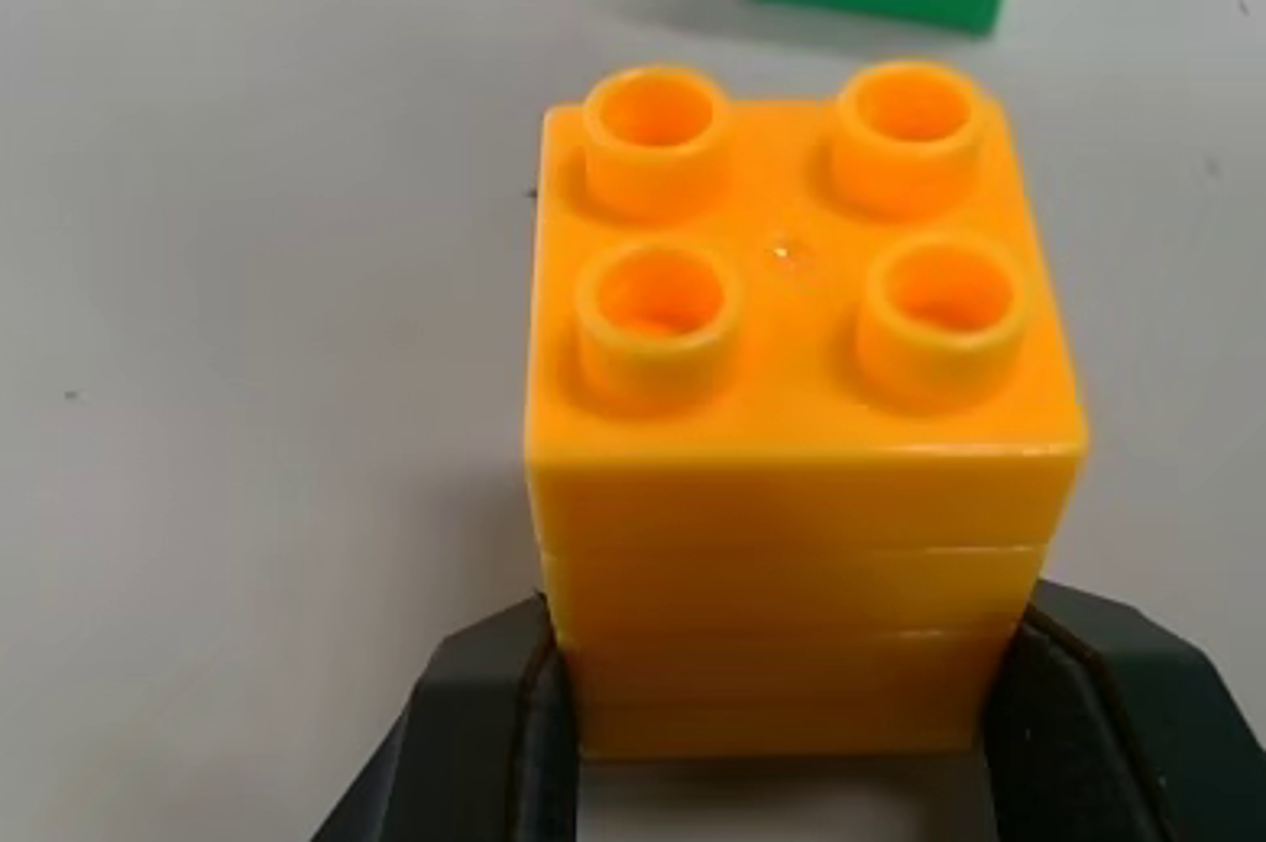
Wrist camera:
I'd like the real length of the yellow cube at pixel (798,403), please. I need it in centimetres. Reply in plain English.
Taking its longest dimension, the yellow cube at pixel (798,403) measures about 4.7 cm.
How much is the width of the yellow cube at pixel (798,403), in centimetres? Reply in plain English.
The yellow cube at pixel (798,403) is approximately 3.3 cm in width.
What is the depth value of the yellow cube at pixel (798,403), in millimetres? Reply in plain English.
The estimated depth of the yellow cube at pixel (798,403) from the camera is 76 mm.
